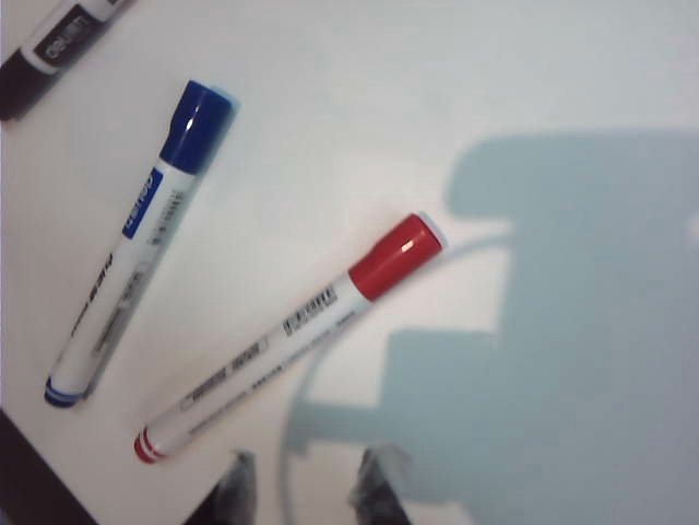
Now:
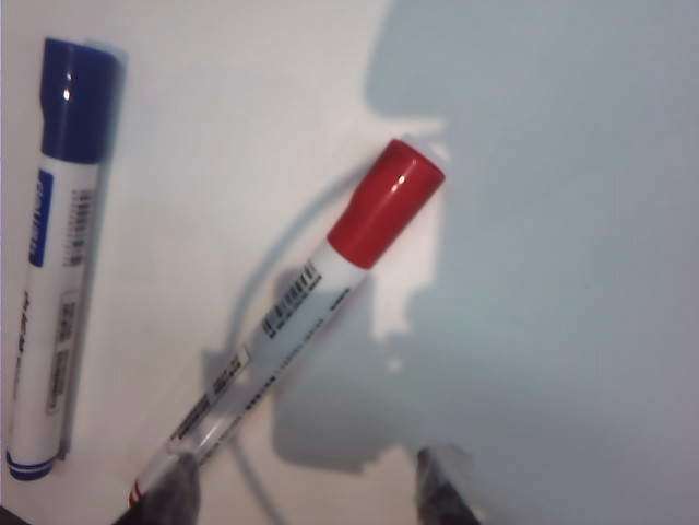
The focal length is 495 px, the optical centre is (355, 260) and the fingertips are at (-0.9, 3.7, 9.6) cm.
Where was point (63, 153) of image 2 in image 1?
[175, 161]
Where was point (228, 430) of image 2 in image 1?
[233, 401]
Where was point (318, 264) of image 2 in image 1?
[337, 288]
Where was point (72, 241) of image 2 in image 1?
[159, 226]
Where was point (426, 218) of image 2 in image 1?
[421, 276]
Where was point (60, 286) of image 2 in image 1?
[139, 257]
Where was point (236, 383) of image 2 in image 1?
[251, 364]
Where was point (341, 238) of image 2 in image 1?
[358, 275]
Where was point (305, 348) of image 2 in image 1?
[310, 350]
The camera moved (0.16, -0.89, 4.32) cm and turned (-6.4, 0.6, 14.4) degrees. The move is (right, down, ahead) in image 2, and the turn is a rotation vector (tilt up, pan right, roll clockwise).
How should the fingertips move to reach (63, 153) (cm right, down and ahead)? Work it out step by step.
In image 1: (175, 161)
Lens distortion: small
Without the rotation = (175, 161) rotated by (6.4, -0.6, -14.4) degrees = (138, 153)
Shift in x = 138 - 63 = 75 px
Pixels from centre = 138 - 355 = -217 px
Depth = (focal length * move right - pixels from centre * move ahead) / shift = (495 * 0.16 - (-217) * 4.32) / 75 = (79.2 - (-937.44)) / 75 = 1016.64 / 75 = 13.6 cm
Right of the camera = (x - centre x) * depth / focal length = (63 - 355) * 13.6 / 495 = -8.0 cm
Down from the camera = (y - centre y) * depth / focal length = (153 - 260) * 13.6 / 495 = -2.9 cm
Offset = (right, down, depth) - fingertips = (-8.0, -2.9, 13.6) - (-0.9, 3.7, 9.6) = (-7.1, -6.6, 4.0) cm
Would closing now pinch that exact spot? no
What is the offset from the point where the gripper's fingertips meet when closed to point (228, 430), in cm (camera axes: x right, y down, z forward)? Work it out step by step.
In image 1: (233, 401)
Lens distortion: small
Without the rotation = (233, 401) rotated by (6.4, -0.6, -14.4) degrees = (262, 369)
Shift in y = 369 - 430 = -61 px
Pixels from centre = 369 - 260 = 109 px
Depth = (focal length * move down - pixels from centre * move ahead) / shift = (495 * (-0.89) - 109 * 4.32) / (-61) = (-440.55 - 470.88) / (-61) = -911.43 / (-61) = 14.9 cm
Right of the camera = (x - centre x) * depth / focal length = (228 - 355) * 14.9 / 495 = -3.8 cm
Down from the camera = (y - centre y) * depth / focal length = (430 - 260) * 14.9 / 495 = 5.1 cm
Offset = (right, down, depth) - fingertips = (-3.8, 5.1, 14.9) - (-0.9, 3.7, 9.6) = (-2.9, 1.4, 5.3) cm
Would closing now pinch that exact spot? no
